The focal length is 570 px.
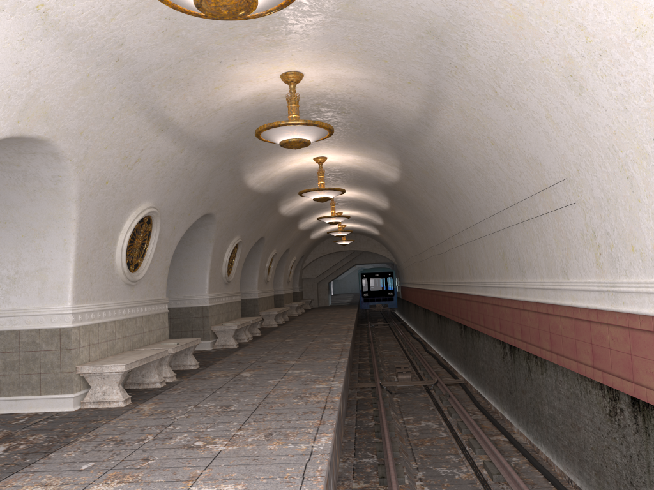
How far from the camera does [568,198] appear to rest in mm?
5352

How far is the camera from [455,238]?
11.6 meters

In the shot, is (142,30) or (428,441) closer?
(142,30)

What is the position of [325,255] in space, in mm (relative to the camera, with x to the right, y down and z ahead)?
(-90, 593, 31853)

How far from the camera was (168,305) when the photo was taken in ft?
41.8

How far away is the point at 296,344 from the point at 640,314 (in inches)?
357

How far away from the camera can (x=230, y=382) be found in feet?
26.4

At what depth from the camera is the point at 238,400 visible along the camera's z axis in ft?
22.1

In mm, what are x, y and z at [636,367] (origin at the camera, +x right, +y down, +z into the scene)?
(2445, 971, 4475)

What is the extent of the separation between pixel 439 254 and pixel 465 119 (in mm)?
8276

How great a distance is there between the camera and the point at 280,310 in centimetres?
1942

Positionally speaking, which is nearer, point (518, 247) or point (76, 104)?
point (76, 104)

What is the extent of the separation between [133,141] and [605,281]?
5.39 metres

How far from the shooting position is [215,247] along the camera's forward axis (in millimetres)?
12771

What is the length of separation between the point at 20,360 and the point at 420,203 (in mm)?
8839

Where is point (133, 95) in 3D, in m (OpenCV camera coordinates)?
(-2.08, -1.61, 6.09)

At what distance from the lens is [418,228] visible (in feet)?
52.7

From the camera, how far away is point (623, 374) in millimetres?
4719

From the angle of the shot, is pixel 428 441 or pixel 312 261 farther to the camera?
pixel 312 261

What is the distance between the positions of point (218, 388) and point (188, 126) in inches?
140

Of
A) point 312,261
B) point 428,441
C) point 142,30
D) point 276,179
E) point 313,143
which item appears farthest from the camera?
point 312,261

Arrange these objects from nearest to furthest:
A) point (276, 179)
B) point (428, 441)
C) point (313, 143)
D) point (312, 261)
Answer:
point (428, 441) < point (313, 143) < point (276, 179) < point (312, 261)

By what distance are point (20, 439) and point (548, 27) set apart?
5.79 metres
